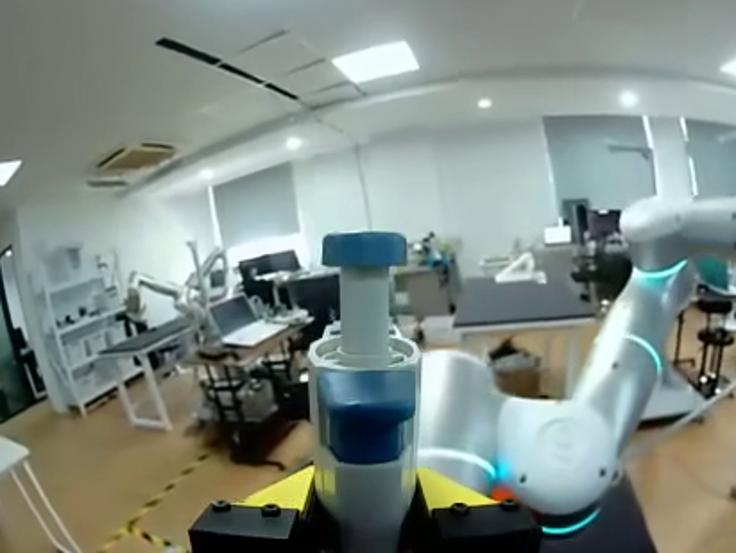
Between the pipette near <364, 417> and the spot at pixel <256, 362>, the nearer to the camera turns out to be the pipette near <364, 417>.
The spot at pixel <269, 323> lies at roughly 2.43 metres from the camera.
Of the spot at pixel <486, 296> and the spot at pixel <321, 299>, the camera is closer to the spot at pixel <486, 296>.
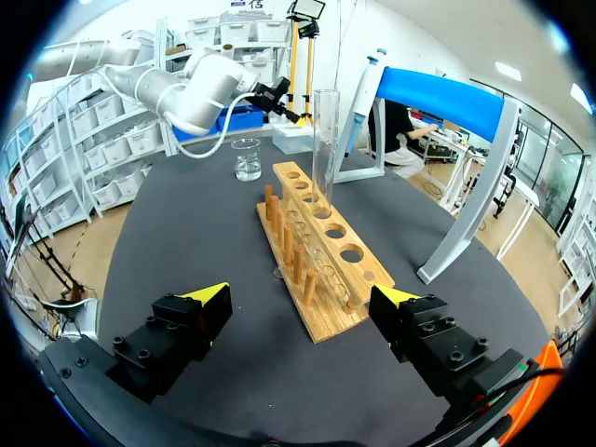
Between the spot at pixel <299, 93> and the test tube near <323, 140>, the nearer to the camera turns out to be the test tube near <323, 140>.
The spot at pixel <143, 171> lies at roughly 1.46 metres from the camera.
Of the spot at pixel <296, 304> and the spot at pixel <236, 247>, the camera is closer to the spot at pixel <296, 304>.
